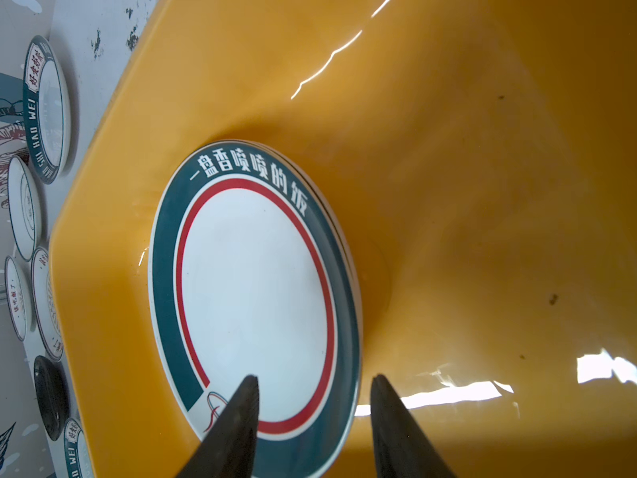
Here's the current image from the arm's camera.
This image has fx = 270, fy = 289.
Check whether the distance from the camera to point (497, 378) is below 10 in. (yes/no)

Yes

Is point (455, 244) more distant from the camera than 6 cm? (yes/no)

Yes

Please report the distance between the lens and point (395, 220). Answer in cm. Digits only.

13.1

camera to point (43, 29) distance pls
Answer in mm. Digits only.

375

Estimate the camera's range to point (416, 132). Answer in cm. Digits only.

12.2

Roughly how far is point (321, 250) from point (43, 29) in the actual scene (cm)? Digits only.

55.1

